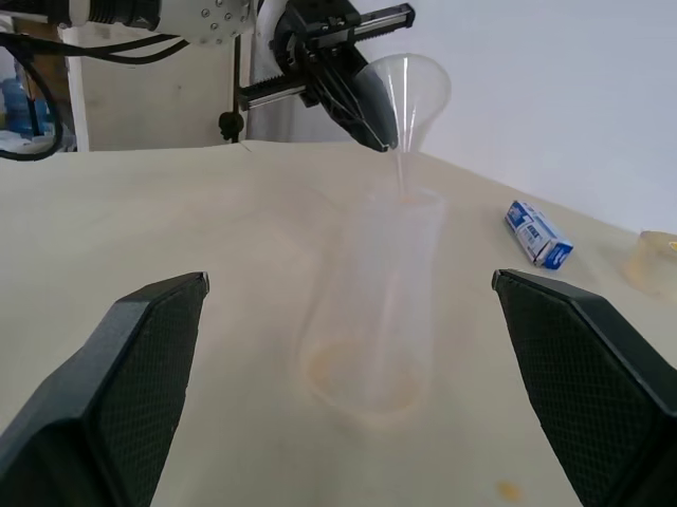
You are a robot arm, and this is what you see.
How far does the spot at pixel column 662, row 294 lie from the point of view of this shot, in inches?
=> 18.6
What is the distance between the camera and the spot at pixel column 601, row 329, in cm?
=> 6.7
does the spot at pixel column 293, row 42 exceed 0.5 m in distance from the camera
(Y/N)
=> N
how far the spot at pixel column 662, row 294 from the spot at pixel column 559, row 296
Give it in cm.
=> 52.1
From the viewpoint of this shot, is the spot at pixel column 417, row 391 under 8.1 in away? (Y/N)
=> N
